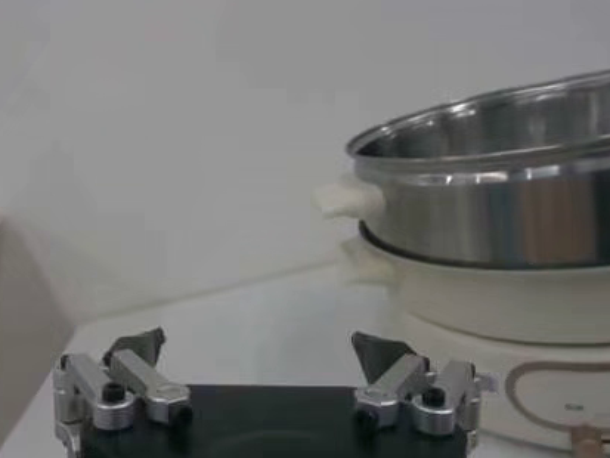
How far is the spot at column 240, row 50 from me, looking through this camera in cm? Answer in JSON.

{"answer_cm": 66.4}

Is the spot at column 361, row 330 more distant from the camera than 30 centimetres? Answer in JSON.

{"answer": true}

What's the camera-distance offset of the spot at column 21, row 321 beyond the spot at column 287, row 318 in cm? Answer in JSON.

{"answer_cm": 11.1}

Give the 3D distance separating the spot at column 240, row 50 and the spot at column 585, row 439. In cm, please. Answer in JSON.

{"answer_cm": 57.0}

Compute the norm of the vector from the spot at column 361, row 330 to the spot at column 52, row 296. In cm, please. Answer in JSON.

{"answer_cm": 49.8}

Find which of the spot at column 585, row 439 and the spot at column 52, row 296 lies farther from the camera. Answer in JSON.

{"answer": "spot at column 52, row 296"}

